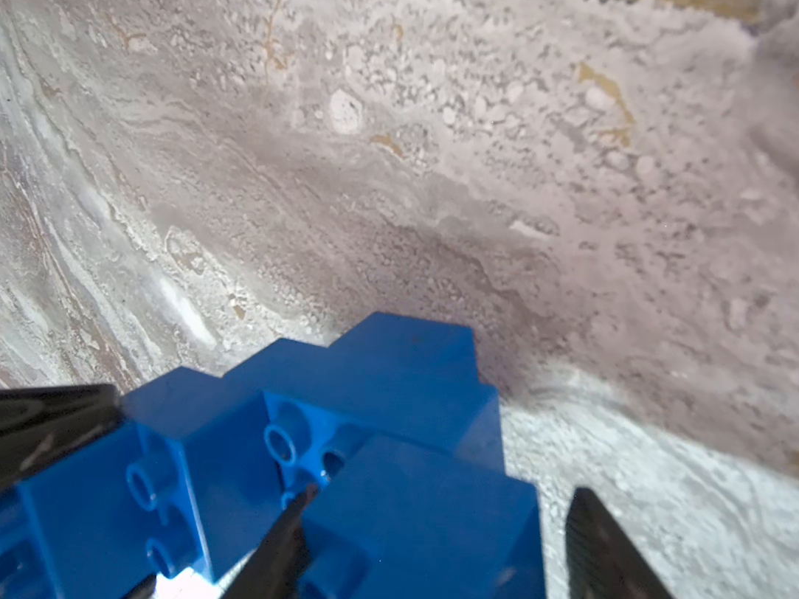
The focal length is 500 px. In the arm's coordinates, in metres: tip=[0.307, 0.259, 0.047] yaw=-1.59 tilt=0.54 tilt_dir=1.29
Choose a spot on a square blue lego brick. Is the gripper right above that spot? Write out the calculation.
Square blue lego brick: pixel (423, 507)
Where the gripper would land: (512, 408)
Error right in the picture ≈ 0.005 m, after correcting for the viewing angle (in raw pixels, the point is left of the landing spot)
Error up in the picture ≈ 0.017 m, after correcting for the viewing angle (in raw pixels, the point is below the landing spot)
Picture right, in the arm's axes = (cos(yaw), sin(yaw)) = (cos(-1.59), sin(-1.59)) = (-0.019, -1.000)
Picture up, in the arm's axes = (-sin(yaw), cos(yaw)) = (1.000, -0.019)
Move = error right × picture right + error up × picture up = 0.005 × (-0.019, -1.000) + 0.017 × (1.000, -0.019) = (0.017, -0.005) m
New position = tip + move = (0.307, 0.259) + (0.017, -0.005) = (0.324, 0.254) m
Length of the move = √(0.017² + (-0.005)²) = 0.018 m
Lined up (within 0.02 m)? 0.018 < 0.02, so yes
